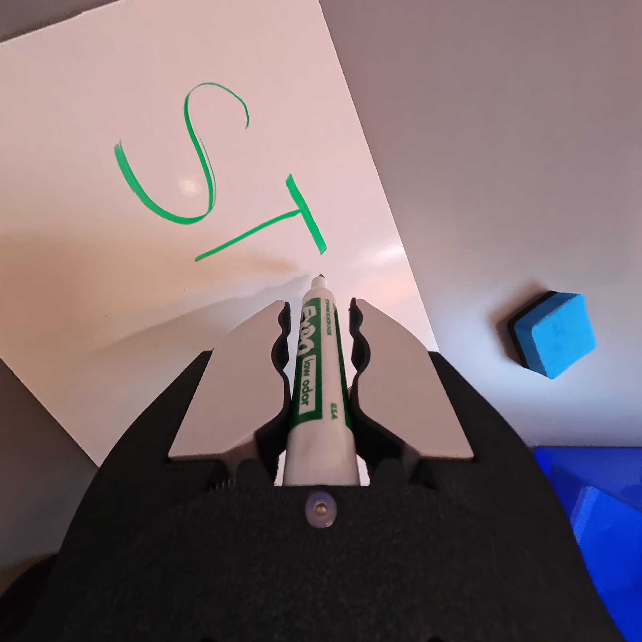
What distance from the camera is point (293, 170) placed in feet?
0.507

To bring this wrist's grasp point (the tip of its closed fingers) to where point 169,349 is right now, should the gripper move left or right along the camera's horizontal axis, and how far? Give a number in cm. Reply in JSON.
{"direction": "left", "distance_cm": 8.9}

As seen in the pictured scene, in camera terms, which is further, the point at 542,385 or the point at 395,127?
the point at 542,385

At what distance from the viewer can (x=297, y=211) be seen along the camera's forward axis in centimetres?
15.9

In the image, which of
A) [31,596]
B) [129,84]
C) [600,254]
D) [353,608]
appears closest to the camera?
[353,608]

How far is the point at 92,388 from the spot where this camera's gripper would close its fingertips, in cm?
13.9

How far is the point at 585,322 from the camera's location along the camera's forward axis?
0.200m

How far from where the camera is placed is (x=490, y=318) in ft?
0.675

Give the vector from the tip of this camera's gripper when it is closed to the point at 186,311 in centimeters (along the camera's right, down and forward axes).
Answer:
(-7.8, 0.3, 1.3)

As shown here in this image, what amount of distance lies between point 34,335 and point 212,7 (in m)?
0.189

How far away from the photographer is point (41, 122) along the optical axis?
126mm

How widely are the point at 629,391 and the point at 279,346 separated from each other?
354 millimetres

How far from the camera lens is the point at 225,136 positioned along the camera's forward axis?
14.4cm

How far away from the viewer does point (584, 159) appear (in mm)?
195

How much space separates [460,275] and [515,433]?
149 mm

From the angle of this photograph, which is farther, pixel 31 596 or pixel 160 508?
pixel 31 596

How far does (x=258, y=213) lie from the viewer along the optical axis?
15.5 centimetres

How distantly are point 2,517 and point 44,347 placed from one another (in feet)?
0.356

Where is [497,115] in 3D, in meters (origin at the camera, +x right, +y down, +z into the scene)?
(0.115, -0.133, 0.175)

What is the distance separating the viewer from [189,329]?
0.523 feet

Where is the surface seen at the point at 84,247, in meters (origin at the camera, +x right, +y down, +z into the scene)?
(-0.123, -0.038, 0.140)

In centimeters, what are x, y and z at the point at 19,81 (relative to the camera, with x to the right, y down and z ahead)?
(-13.7, -10.8, 12.2)

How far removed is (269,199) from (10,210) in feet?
0.408

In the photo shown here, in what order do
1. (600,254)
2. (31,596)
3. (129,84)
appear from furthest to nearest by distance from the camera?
1. (600,254)
2. (31,596)
3. (129,84)

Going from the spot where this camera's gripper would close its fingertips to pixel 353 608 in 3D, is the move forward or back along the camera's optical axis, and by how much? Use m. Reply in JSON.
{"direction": "back", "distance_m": 0.105}

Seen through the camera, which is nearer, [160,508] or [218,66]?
[160,508]

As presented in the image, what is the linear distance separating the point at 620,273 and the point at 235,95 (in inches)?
12.43
